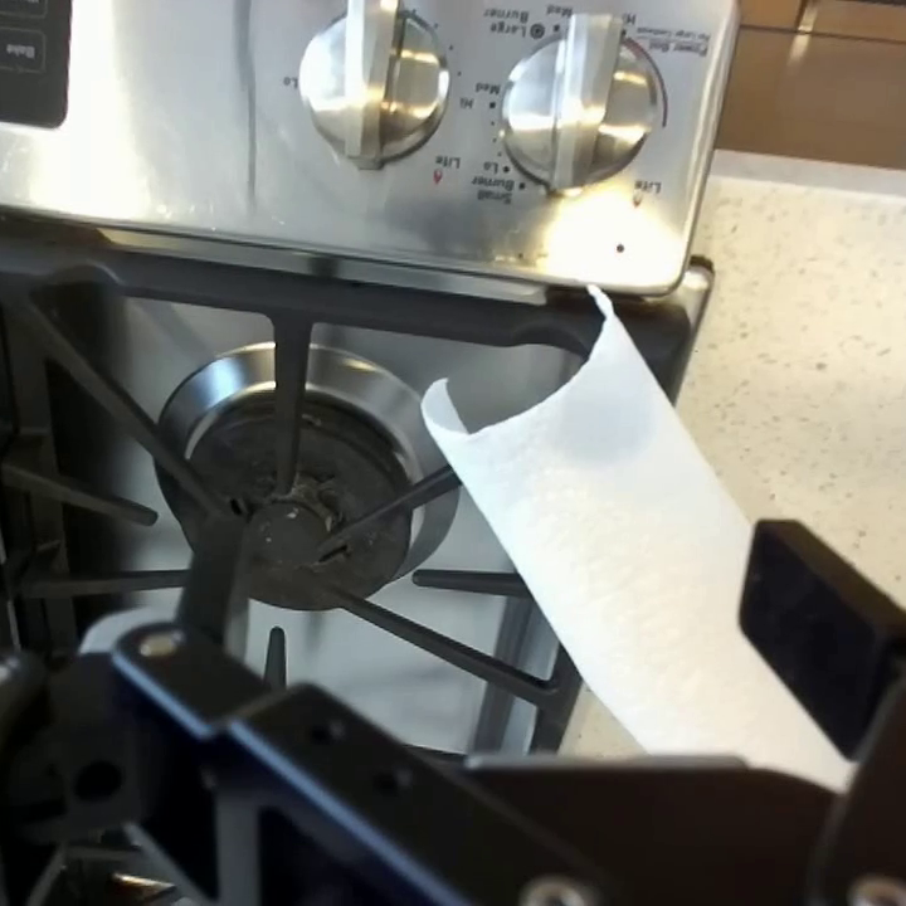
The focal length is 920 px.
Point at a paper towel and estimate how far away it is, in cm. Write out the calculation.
Pixel: (638, 565)
Opposite edges: (557, 636), (746, 518)
Size in pixels = sqrt((746 - 557)^2 + (636 - 518)^2) = 223 px
True size ≈ 8.1 cm
Distance = focal length * true size / size in pixels = 920 * 8.1 / 223 = 33.4 cm
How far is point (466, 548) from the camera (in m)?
0.459
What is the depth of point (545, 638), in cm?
42.9
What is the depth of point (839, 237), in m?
0.339
